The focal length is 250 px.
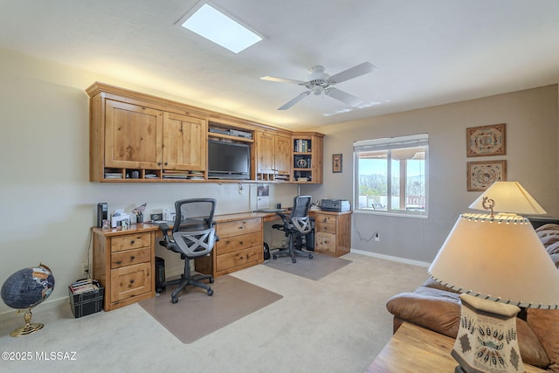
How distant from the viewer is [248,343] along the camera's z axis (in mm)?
2061

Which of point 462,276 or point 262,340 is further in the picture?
point 262,340

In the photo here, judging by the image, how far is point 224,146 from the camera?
3.96 meters

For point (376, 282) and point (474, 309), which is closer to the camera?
point (474, 309)

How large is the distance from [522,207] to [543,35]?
147 centimetres

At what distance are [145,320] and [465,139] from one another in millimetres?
4656

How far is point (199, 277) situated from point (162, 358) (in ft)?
4.75

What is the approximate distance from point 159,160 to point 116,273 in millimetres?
1361

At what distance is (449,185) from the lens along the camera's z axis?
386 centimetres

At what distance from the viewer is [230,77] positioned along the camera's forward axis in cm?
294

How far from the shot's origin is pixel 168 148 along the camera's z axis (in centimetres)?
324

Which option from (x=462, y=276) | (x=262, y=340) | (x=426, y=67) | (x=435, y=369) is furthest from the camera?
(x=426, y=67)

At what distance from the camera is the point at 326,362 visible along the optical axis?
1835 mm

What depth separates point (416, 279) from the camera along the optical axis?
11.3 ft

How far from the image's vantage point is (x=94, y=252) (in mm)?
2875

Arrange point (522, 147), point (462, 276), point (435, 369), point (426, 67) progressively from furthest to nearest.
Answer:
1. point (522, 147)
2. point (426, 67)
3. point (435, 369)
4. point (462, 276)

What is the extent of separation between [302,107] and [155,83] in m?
2.14

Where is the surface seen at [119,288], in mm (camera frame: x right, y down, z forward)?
(-1678, 1070, 2643)

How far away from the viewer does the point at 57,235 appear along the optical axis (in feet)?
8.87

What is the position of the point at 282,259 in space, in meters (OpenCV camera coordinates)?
(0.05, 1.27, 4.38)

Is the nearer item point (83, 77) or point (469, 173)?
point (83, 77)

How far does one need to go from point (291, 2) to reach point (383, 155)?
343 cm

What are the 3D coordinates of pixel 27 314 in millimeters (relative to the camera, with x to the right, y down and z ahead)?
(-2217, 1130, 2221)
